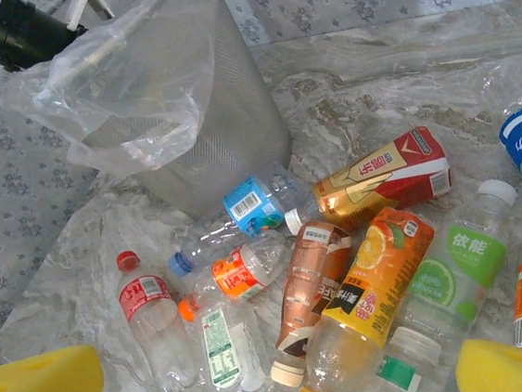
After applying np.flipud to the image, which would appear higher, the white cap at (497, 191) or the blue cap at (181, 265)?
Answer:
the blue cap
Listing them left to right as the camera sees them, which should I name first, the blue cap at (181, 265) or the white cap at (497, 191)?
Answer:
the blue cap
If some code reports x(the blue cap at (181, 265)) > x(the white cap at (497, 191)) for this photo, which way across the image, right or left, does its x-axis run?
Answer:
left
